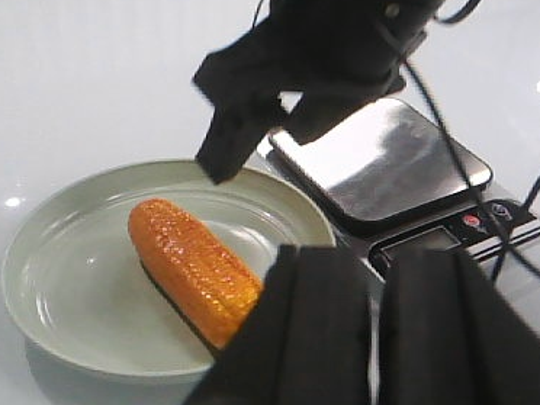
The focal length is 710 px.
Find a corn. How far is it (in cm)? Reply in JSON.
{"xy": [195, 273], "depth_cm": 40.4}
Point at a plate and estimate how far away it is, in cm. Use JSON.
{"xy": [73, 280], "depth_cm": 43.5}
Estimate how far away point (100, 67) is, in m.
0.69
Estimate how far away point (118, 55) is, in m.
0.71
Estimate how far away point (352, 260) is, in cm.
10.5
